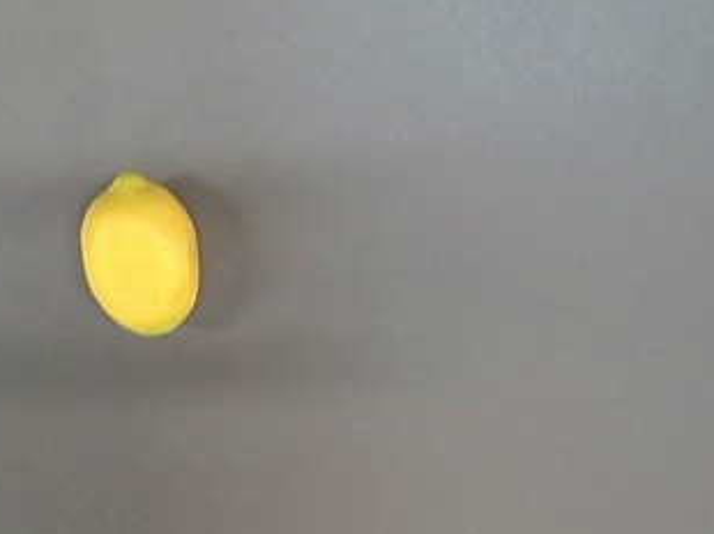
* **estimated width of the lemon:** 6.0 cm
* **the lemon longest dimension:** 8.8 cm
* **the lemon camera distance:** 47.3 cm
